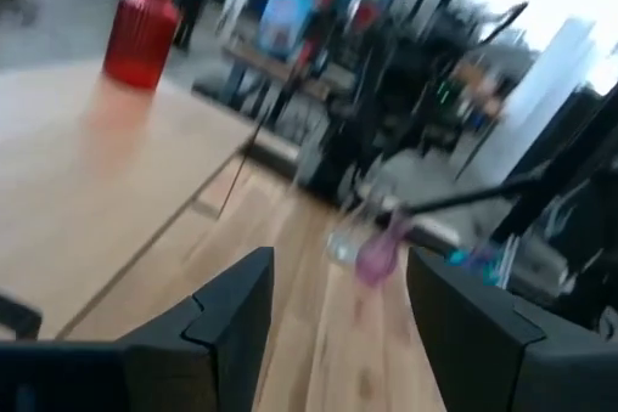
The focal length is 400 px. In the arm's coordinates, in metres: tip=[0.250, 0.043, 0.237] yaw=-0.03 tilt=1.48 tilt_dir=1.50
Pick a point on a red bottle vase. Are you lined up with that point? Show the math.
Red bottle vase: pixel (142, 35)
Going straight down, the gripper lands: below the picture
Error right in the picture ≈ -0.183 m
Error up in the picture ≈ 0.341 m
Picture right, in the arm's axes = (cos(yaw), sin(yaw)) = (cos(-0.03), sin(-0.03)) = (1.000, -0.030)
Picture up, in the arm's axes = (-sin(yaw), cos(yaw)) = (0.030, 1.000)
Move = error right × picture right + error up × picture up = -0.183 × (1.000, -0.030) + 0.341 × (0.030, 1.000) = (-0.173, 0.346) m
New position = tip + move = (0.250, 0.043) + (-0.173, 0.346) = (0.077, 0.389) m
Length of the move = √((-0.173)² + 0.346²) = 0.387 m
Lined up (within 0.02 m)? 0.387 ≥ 0.02, so no
